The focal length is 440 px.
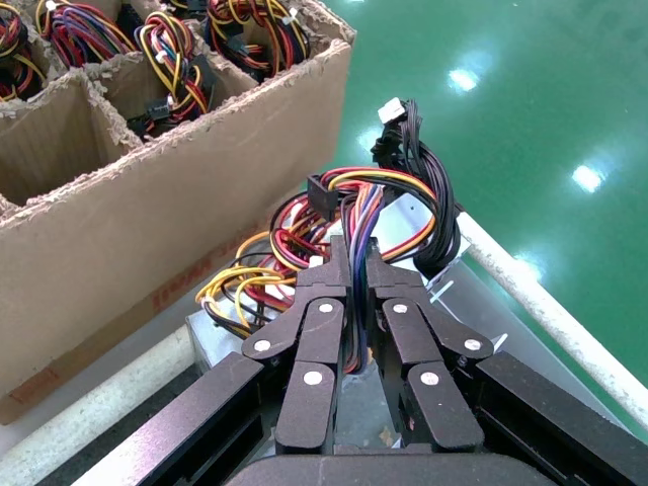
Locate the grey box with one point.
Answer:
[214, 342]

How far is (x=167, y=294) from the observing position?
1.266ft

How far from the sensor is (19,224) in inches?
8.93

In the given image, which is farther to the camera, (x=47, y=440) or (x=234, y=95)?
(x=234, y=95)

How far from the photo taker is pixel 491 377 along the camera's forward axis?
0.297ft

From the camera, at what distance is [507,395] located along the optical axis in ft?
0.286

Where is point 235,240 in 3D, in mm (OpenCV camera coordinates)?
(-80, -2, 402)

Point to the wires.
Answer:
[299, 238]

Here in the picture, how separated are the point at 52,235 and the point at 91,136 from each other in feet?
0.416

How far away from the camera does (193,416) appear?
3.18 inches

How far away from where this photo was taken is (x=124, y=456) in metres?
0.072

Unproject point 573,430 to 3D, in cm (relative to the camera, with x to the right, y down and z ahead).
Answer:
(4.4, 3.3, 7.6)

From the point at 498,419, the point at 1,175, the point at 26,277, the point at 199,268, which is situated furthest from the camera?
the point at 199,268

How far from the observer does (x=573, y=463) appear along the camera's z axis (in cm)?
7.8

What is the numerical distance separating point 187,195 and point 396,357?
246 mm

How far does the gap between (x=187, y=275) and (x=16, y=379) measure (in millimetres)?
143

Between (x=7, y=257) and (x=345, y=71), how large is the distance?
0.916 ft

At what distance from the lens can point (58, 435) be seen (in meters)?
0.274
